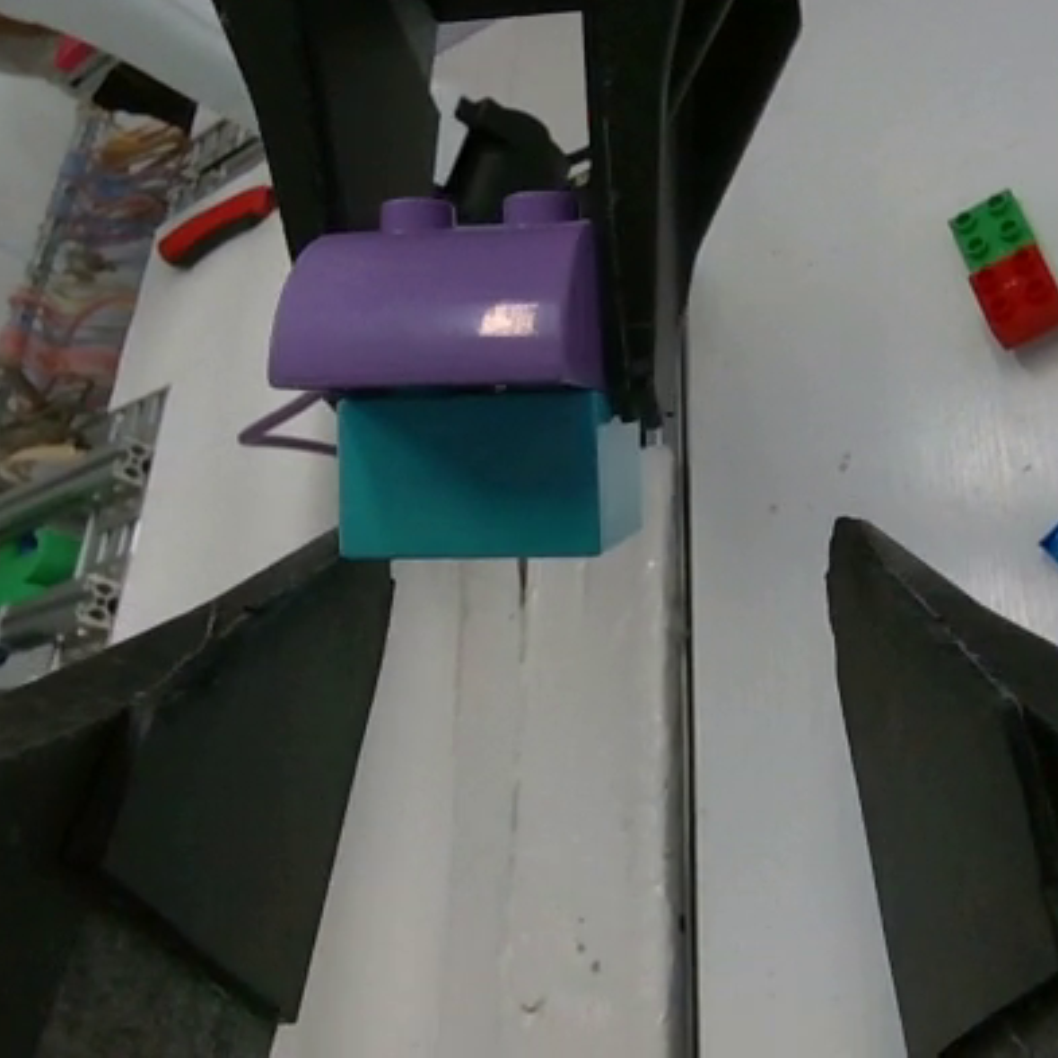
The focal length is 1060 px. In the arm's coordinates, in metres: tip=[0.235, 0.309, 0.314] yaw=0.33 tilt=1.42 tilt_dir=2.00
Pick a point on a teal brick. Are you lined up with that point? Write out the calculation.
Teal brick: pixel (477, 475)
Where the gripper would land, going straight down: (608, 537)
Offset right in the picture ≈ 0.008 m (as if seen from straight overhead; perspective puts the point's pixel left of the landing spot)
Offset up in the picture ≈ -0.007 m (as if seen from straight overhead; perspective puts the point's pixel above the landing spot)
Picture right, in the arm's axes = (cos(yaw), sin(yaw)) = (cos(0.33), sin(0.33)) = (0.946, 0.324)
Picture up, in the arm's axes = (-sin(yaw), cos(yaw)) = (-0.324, 0.946)
Move = offset right * picture right + offset up * picture up = 0.008 * (0.946, 0.324) + (-0.007) * (-0.324, 0.946) = (0.010, -0.004) m
Target = tip + move = (0.235, 0.309) + (0.010, -0.004) = (0.245, 0.305) m
Distance to move = sqrt(0.010^2 + (-0.004)^2) = 0.011 m
Lined up (within 0.02 m)? 0.011 < 0.02, so yes
